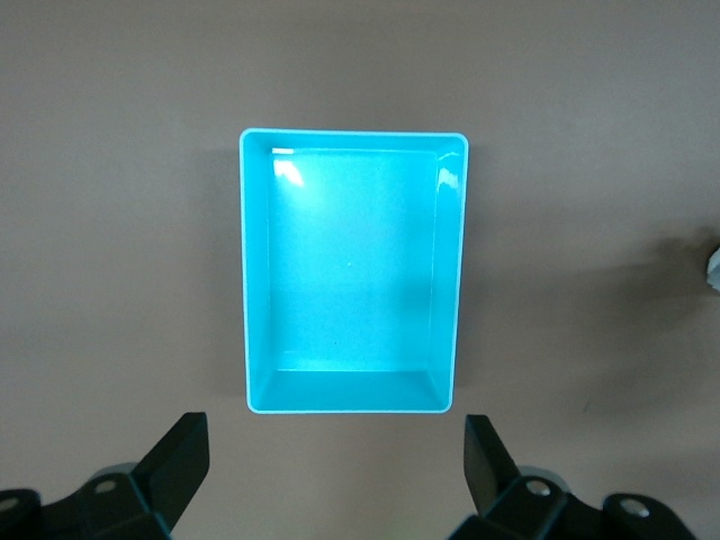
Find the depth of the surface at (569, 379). 631 mm
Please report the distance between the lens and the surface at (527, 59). 545 mm
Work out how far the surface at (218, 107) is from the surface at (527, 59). 391 mm
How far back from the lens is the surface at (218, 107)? 539 mm
